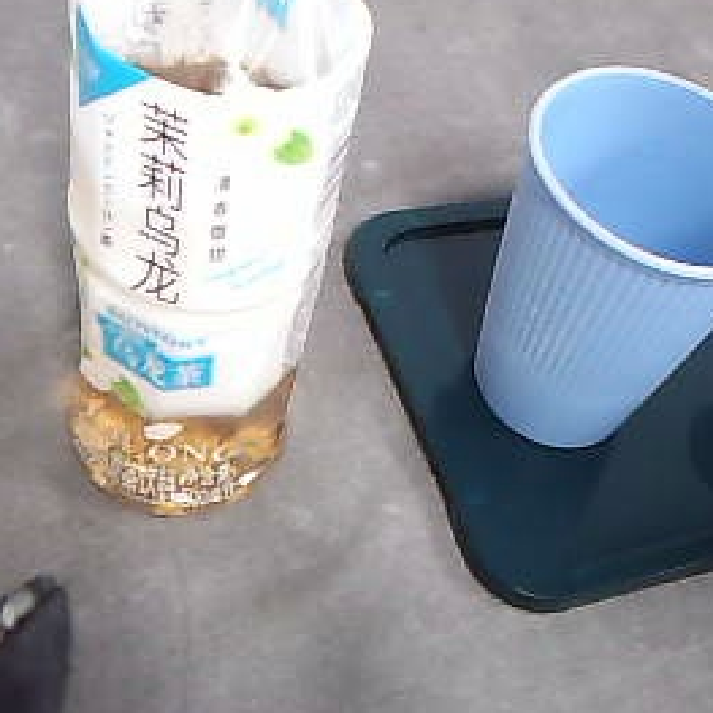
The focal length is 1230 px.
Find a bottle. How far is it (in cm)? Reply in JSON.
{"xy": [218, 23], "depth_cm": 24.0}
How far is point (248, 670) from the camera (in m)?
0.344
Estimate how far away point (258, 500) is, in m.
0.377
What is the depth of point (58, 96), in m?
0.458
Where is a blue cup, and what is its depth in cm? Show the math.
Pixel: (657, 201)
Edge pixels: (600, 441), (687, 82)
Apparent size = √((687 − 600)² + (441 − 82)²) = 369 px
Real size ≈ 11.8 cm
Distance = focal length × real size ÷ apparent size = 1230 × 11.8 ÷ 369 = 39.3 cm
